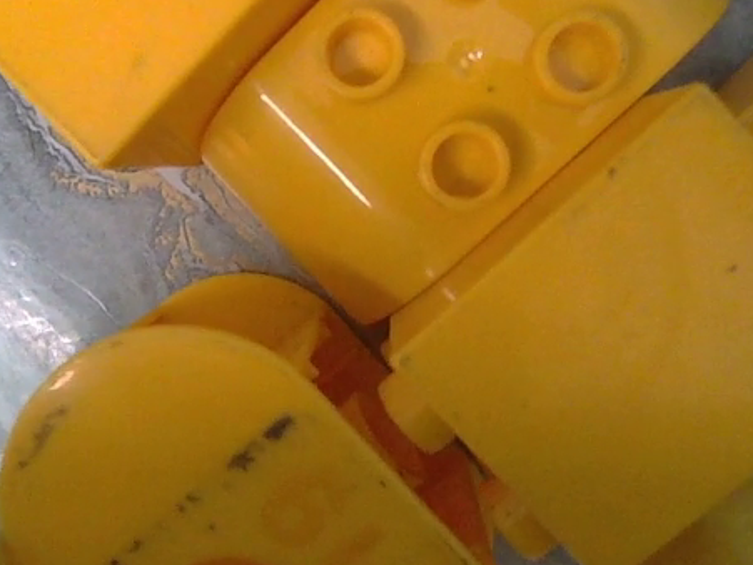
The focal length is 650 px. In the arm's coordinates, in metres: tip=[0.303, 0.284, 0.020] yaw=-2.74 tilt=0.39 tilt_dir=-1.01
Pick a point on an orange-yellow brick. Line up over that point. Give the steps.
Orange-yellow brick: at (463, 86)
Spot straight below the gripper: (355, 483)
Error right in the image ≈ 0.013 m
Error up in the image ≈ 0.052 m
Image right, in the arm's axes = (cos(yaw), sin(yaw)) = (cos(-2.74), sin(-2.74)) = (-0.920, -0.391)
Image up, in the arm's axes = (-sin(yaw), cos(yaw)) = (0.391, -0.920)
Move = error right · image right + error up · image up = 0.013 · (-0.920, -0.391) + 0.052 · (0.391, -0.920) = (0.008, -0.053) m
Target = tip + move = (0.303, 0.284) + (0.008, -0.053) = (0.311, 0.231) m
Distance to move = √(0.008² + (-0.053)²) = 0.054 m
Lined up before moving (within 0.02 m)? 0.054 ≥ 0.02, so no
